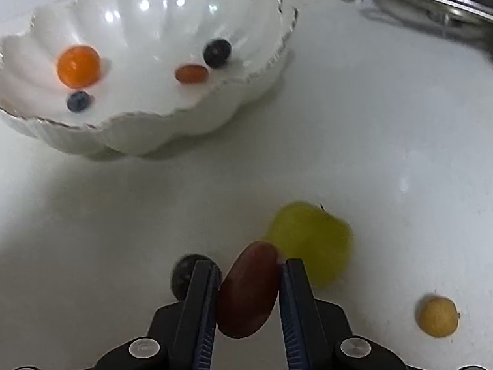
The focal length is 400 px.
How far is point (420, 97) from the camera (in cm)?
35.3
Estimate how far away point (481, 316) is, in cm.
20.0
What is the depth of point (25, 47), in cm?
35.5
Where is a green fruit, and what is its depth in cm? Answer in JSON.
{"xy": [302, 228], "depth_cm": 20.3}
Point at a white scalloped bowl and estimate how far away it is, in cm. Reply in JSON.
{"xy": [150, 25], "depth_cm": 43.1}
